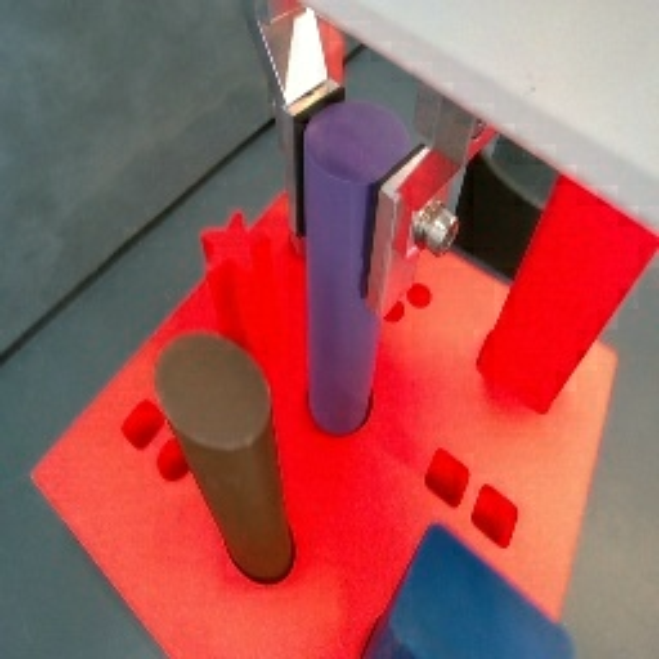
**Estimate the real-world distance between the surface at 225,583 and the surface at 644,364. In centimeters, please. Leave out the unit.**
30.7

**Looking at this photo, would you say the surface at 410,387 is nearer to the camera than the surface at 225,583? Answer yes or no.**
No

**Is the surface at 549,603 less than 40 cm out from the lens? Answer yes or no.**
Yes

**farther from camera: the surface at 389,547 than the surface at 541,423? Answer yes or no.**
No

